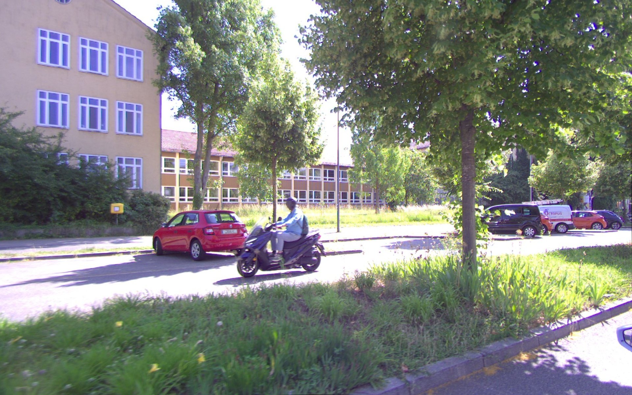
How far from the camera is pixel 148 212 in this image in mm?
16835

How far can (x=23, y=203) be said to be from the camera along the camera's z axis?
14.2 meters

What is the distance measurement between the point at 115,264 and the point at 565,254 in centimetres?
1194

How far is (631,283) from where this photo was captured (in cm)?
535

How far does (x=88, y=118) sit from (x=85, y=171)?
21.8 feet

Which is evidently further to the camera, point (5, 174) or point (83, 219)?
point (83, 219)

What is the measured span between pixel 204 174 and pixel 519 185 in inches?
1587

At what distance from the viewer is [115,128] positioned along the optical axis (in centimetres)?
2137

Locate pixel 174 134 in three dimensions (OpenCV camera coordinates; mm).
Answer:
(-23008, -10032, 51950)

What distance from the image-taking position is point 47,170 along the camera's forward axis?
16096 millimetres

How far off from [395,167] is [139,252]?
27903 mm

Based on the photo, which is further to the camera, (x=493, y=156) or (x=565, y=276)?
(x=493, y=156)

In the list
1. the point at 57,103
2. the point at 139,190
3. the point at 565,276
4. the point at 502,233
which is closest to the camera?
the point at 565,276

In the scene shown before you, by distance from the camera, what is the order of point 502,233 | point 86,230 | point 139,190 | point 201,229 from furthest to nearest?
point 139,190 → point 502,233 → point 86,230 → point 201,229

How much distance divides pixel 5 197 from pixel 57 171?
247 centimetres

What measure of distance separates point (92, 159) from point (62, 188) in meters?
2.89

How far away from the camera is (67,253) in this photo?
10.8 m

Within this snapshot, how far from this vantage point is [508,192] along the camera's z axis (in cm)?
4436

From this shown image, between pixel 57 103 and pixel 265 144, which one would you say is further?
pixel 57 103

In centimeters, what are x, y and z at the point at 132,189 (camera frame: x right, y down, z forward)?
(-1250, -69, 2181)

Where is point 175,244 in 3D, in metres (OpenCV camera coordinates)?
(-4.44, 1.34, 10.11)

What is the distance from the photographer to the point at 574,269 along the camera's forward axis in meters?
5.79

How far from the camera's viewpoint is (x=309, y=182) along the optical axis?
174 ft
